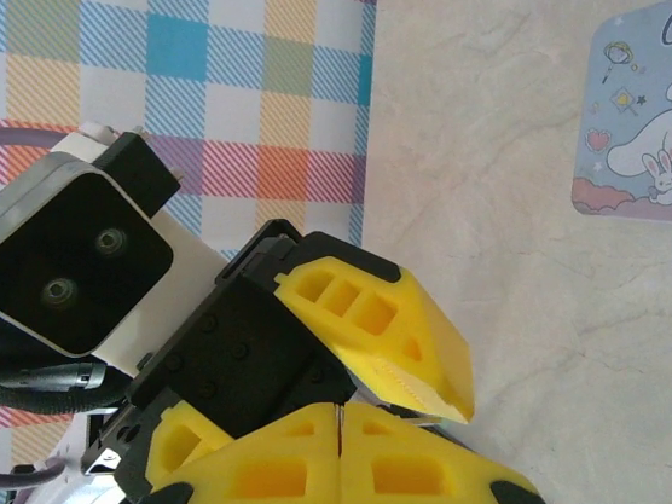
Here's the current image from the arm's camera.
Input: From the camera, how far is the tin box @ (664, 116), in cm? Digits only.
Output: 28
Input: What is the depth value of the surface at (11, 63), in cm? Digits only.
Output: 63
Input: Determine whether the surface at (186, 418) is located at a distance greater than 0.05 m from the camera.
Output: Yes
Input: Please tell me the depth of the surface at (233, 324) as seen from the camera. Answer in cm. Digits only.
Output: 16
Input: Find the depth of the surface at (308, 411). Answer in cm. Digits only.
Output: 9
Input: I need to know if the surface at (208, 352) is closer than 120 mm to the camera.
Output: No
